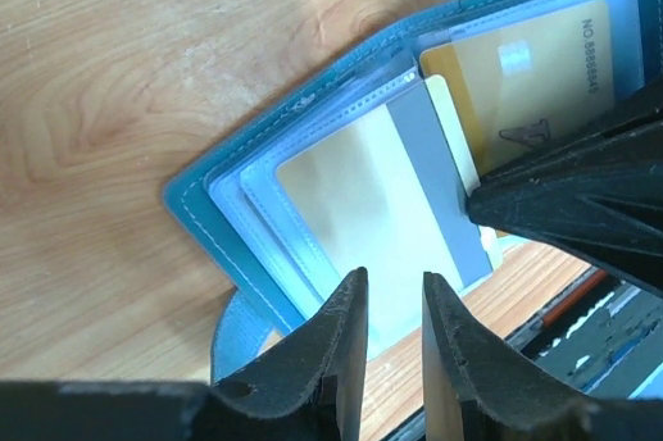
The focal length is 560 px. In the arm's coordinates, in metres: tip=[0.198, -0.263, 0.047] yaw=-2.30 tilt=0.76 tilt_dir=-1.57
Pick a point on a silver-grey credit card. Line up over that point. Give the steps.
Silver-grey credit card: pixel (359, 200)
Going straight down, the gripper lands at: (344, 246)
Offset right in the picture: about 0.004 m
Offset up in the picture: about 0.015 m
Picture right, in the arm's axes = (cos(yaw), sin(yaw)) = (cos(-2.30), sin(-2.30)) = (-0.666, -0.746)
Picture up, in the arm's axes = (-sin(yaw), cos(yaw)) = (0.746, -0.666)
Move = offset right * picture right + offset up * picture up = 0.004 * (-0.666, -0.746) + 0.015 * (0.746, -0.666) = (0.009, -0.013) m
Target = tip + move = (0.198, -0.263) + (0.009, -0.013) = (0.207, -0.276) m
Length of the move = sqrt(0.009^2 + (-0.013)^2) = 0.016 m
Lined up to begin with (within 0.02 m)? 0.016 < 0.02, so yes
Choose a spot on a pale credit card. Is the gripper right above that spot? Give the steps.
Pale credit card: pixel (446, 130)
Going straight down, the gripper lands at: (344, 246)
Offset right in the picture: about 0.030 m
Offset up in the picture: about 0.034 m
Picture right, in the arm's axes = (cos(yaw), sin(yaw)) = (cos(-2.30), sin(-2.30)) = (-0.666, -0.746)
Picture up, in the arm's axes = (-sin(yaw), cos(yaw)) = (0.746, -0.666)
Move = offset right * picture right + offset up * picture up = 0.030 * (-0.666, -0.746) + 0.034 * (0.746, -0.666) = (0.005, -0.045) m
Target = tip + move = (0.198, -0.263) + (0.005, -0.045) = (0.203, -0.308) m
Length of the move = sqrt(0.005^2 + (-0.045)^2) = 0.045 m
Lined up (within 0.02 m)? 0.045 >= 0.02, so no
